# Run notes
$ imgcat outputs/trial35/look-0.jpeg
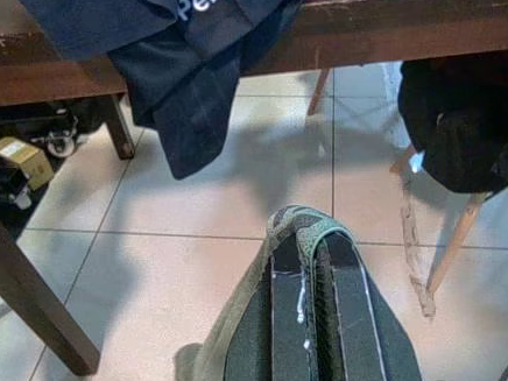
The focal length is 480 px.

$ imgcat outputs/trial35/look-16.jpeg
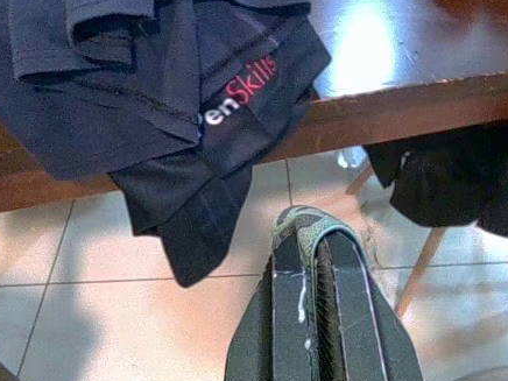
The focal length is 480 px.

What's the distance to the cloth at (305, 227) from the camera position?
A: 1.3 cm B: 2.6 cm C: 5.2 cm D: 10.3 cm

D

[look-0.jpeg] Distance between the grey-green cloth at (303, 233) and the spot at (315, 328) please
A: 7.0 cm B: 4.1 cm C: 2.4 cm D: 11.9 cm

C

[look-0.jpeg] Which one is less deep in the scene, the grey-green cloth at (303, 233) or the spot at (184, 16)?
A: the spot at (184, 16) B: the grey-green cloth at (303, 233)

B

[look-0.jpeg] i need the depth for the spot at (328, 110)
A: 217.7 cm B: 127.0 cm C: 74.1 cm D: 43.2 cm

B

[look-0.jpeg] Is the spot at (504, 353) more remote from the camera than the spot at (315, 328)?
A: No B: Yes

B

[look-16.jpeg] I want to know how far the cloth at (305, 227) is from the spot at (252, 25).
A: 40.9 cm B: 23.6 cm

B

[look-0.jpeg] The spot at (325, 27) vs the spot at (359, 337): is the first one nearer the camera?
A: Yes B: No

B

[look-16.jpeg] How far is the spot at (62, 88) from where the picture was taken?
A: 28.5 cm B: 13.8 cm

A

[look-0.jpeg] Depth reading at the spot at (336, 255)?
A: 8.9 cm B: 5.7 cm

A

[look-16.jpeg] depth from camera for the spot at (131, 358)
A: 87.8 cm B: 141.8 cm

A

